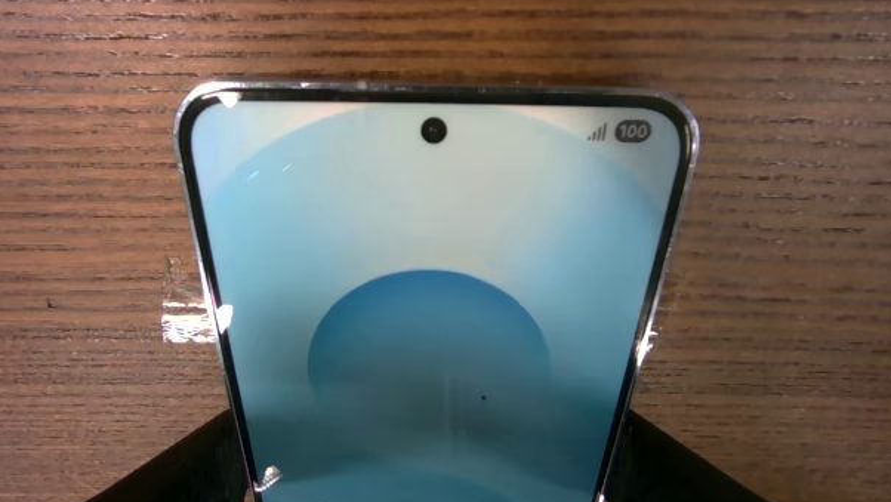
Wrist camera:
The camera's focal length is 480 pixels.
tool-frame planar TCP move to the phone at (432,224): 2 mm to the right; 47 mm up.
the phone at (432,224) z-depth: 68 mm.
